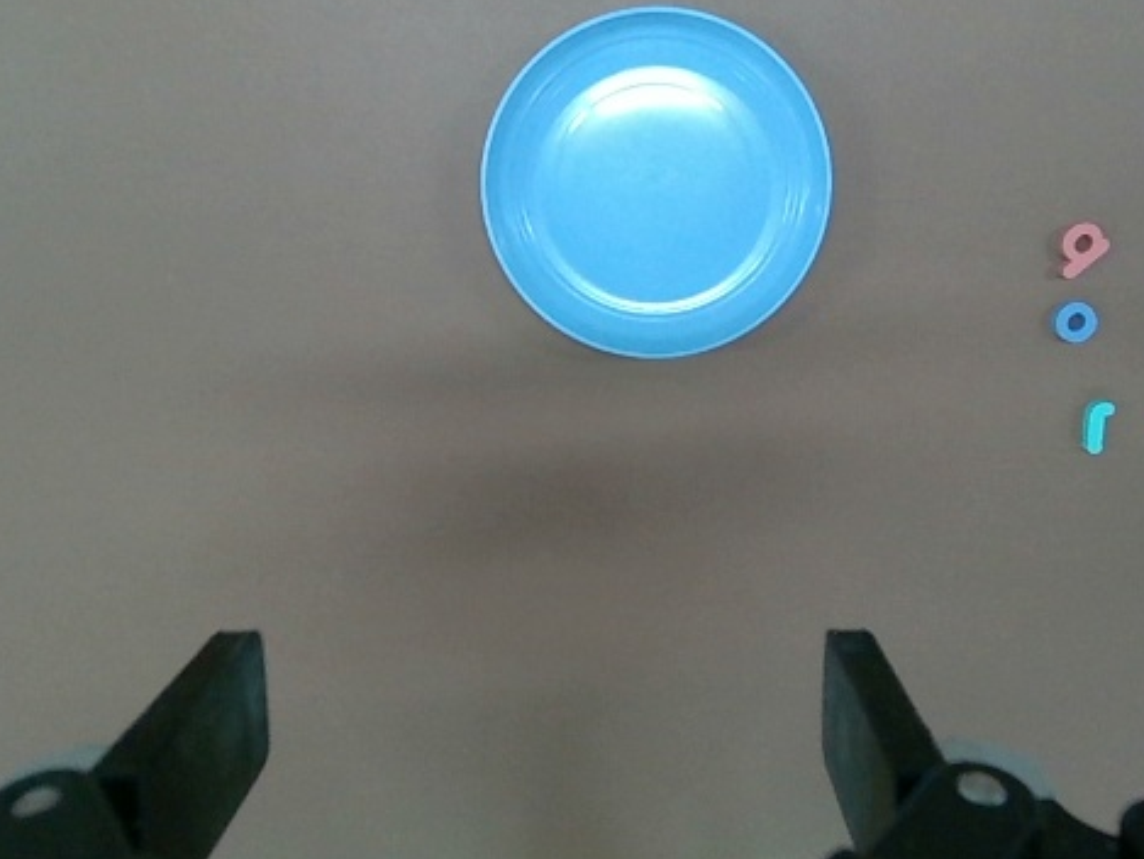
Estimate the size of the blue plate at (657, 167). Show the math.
Real span ≈ 19.8 cm
Edges: (656, 8), (656, 357)
Span in the image = 357 − 8 = 349 px
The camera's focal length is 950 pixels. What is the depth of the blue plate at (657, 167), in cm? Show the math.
Distance = focal length × real span / span in the image = 950 × 19.8 / 349 = 53.9 cm
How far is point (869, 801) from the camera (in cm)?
12.4
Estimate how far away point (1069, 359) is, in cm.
57.7
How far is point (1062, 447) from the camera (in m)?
0.586
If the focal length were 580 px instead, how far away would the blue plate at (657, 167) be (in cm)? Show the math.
Distance = focal length × real span / span in the image = 580 × 19.8 / 349 = 32.9 cm
